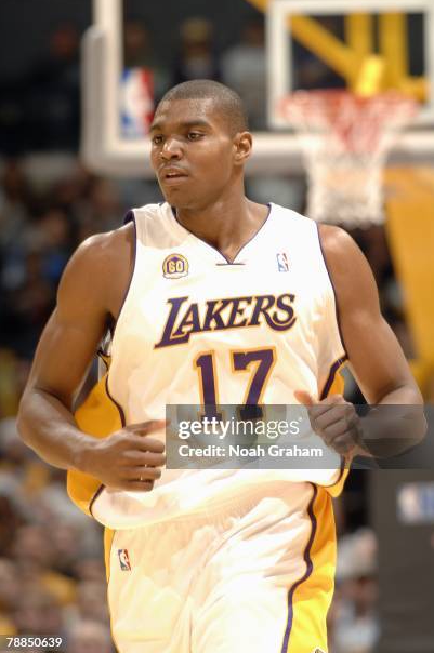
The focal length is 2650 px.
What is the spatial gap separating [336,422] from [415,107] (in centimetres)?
835

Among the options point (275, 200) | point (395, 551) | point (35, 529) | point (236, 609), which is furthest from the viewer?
point (275, 200)

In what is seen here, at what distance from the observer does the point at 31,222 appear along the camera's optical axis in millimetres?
24485

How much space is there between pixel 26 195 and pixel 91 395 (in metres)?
17.7

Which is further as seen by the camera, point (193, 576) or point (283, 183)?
point (283, 183)

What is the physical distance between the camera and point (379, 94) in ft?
48.3

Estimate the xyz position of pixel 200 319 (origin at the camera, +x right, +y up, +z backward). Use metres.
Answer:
(-0.04, 0.02, -6.94)

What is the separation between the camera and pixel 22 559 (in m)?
16.5

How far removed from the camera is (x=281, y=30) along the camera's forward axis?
16.1 meters

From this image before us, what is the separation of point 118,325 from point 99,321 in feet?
0.37

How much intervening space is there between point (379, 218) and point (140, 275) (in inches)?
313

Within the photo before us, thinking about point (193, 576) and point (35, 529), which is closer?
point (193, 576)

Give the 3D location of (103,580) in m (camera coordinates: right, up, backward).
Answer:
(-0.67, -1.50, -15.70)

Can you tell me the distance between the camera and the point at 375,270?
67.2 ft

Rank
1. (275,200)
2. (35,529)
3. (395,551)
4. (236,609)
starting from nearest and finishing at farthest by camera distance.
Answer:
(236,609), (395,551), (35,529), (275,200)

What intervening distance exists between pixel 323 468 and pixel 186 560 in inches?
16.9

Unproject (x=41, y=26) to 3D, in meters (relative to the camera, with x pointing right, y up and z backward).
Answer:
(-1.75, 2.99, -26.42)

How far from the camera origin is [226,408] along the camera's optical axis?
676 cm

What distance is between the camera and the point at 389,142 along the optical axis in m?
14.5

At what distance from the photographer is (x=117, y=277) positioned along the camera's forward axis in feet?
23.4

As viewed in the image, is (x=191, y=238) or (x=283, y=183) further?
(x=283, y=183)

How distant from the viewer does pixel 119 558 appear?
709cm

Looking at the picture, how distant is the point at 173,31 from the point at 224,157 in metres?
18.6
